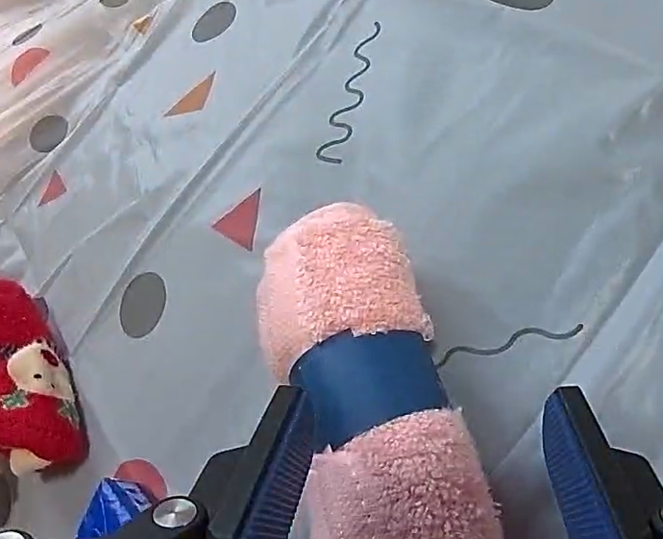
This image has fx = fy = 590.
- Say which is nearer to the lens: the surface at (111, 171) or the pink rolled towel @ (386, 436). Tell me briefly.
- The pink rolled towel @ (386, 436), I think.
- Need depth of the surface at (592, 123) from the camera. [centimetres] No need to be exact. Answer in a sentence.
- Its depth is about 18 cm.
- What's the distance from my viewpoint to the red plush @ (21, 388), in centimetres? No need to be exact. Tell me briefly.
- Approximately 24 cm.
